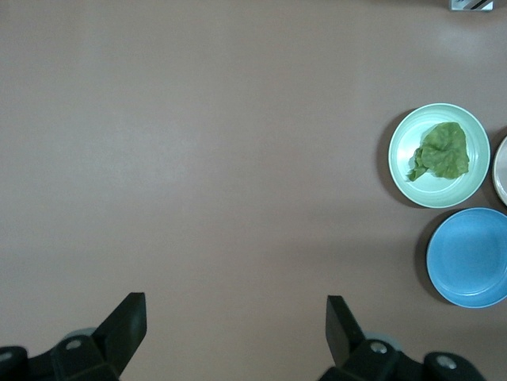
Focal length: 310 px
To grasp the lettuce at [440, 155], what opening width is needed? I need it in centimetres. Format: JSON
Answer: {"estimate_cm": 9.5}
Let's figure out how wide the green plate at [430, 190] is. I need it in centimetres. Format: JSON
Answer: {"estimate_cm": 19.8}
